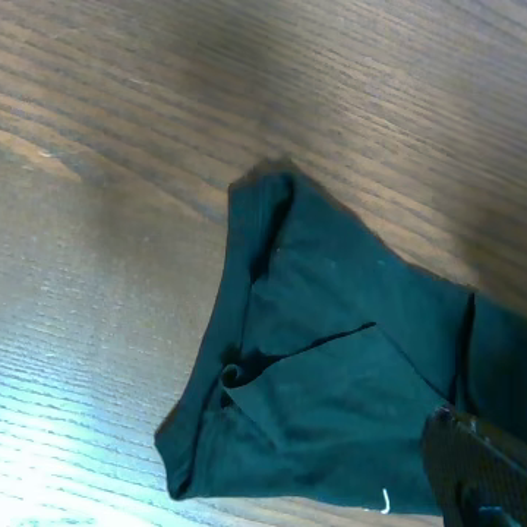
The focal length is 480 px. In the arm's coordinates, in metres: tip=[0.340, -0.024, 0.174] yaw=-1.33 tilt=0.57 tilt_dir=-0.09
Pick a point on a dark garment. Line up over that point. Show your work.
Dark garment: pixel (352, 343)
Going straight down, the gripper lands at: (133, 347)
Offset right in the picture ≈ 0.135 m
Offset up in the picture ≈ 0.002 m
Picture right, in the arm's axes = (cos(yaw), sin(yaw)) = (cos(-1.33), sin(-1.33)) = (0.238, -0.971)
Picture up, in the arm's axes = (-sin(yaw), cos(yaw)) = (0.971, 0.238)
Move = offset right × picture right + offset up × picture up = 0.135 × (0.238, -0.971) + 0.002 × (0.971, 0.238) = (0.034, -0.131) m
Goal = tip + move = (0.340, -0.024) + (0.034, -0.131) = (0.374, -0.155) m
Length of the move = √(0.034² + (-0.131)²) = 0.135 m
Lined up before moving (within 0.02 m)? 0.135 ≥ 0.02, so no
